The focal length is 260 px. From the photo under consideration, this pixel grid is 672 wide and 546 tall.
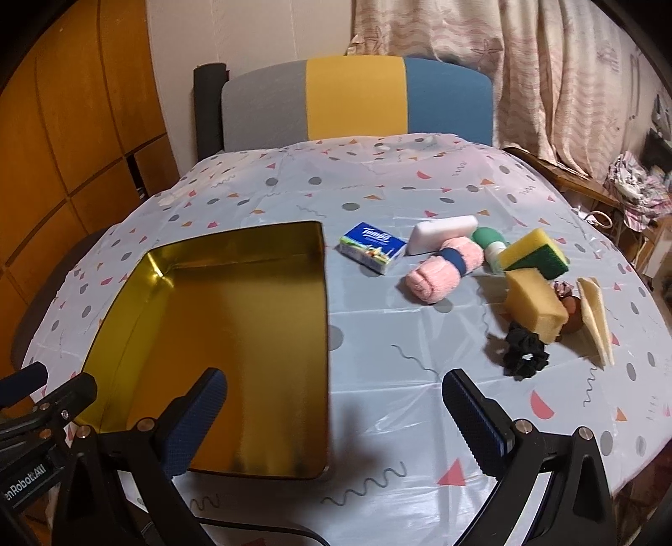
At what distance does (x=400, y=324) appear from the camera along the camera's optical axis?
10.48 inches

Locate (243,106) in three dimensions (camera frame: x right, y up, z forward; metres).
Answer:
(-0.378, 0.782, 0.820)

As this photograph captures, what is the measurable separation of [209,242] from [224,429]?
0.249 m

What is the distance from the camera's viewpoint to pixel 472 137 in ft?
2.583

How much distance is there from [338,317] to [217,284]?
6.79 inches

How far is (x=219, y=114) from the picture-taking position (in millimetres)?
885

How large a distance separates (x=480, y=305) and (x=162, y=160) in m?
1.597

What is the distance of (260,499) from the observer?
0.151m

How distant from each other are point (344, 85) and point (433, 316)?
942 mm

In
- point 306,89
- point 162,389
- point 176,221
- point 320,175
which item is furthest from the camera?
point 306,89

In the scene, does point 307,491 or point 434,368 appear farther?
point 434,368

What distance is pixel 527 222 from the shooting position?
409 mm

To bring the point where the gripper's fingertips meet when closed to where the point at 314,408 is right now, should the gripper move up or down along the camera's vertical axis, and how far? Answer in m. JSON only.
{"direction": "down", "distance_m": 0.062}

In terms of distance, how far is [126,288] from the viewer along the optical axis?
27.1 cm

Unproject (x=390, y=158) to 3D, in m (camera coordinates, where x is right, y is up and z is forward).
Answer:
(0.163, 0.390, 0.663)

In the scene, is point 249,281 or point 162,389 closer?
point 162,389

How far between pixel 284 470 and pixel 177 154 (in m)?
1.694

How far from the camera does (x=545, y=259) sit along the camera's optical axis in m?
0.227

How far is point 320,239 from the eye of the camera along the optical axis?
1.048ft

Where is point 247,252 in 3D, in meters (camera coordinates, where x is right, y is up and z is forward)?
(-0.120, 0.057, 0.342)

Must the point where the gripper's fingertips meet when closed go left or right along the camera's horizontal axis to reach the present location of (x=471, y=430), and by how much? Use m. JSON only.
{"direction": "right", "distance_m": 0.050}

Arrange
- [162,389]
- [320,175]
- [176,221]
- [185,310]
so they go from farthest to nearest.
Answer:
[320,175] > [176,221] > [185,310] > [162,389]

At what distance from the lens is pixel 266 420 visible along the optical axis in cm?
20.1

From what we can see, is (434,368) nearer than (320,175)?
Yes

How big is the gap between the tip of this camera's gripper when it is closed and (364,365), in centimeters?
11.4

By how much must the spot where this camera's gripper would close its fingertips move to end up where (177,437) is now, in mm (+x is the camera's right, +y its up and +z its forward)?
(-52, -11, -66)

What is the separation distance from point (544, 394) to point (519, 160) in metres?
0.896
